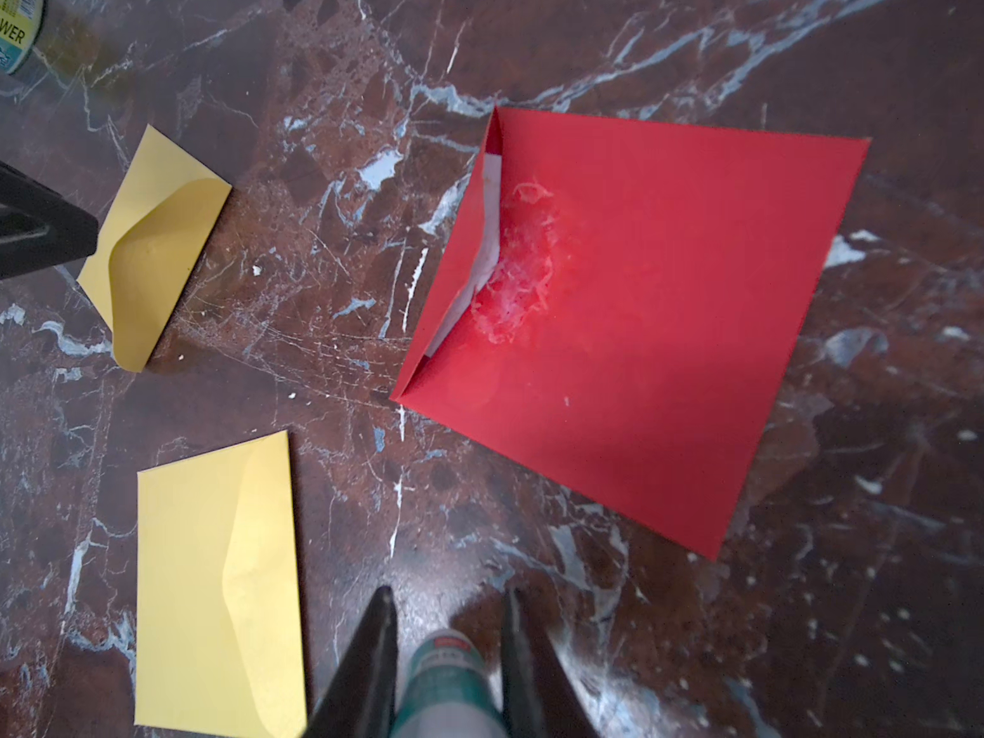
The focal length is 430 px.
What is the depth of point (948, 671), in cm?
9.3
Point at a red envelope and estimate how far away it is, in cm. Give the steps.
Pixel: (642, 320)
Endpoints: (551, 479), (682, 125)
Size in the image = √((682 - 551)² + (479 - 125)²) = 377 px
Real size ≈ 11.0 cm
Depth = focal length × real size / size in the image = 430 × 11.0 / 377 = 12.5 cm
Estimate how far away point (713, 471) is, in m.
0.115
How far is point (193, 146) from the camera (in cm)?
25.3
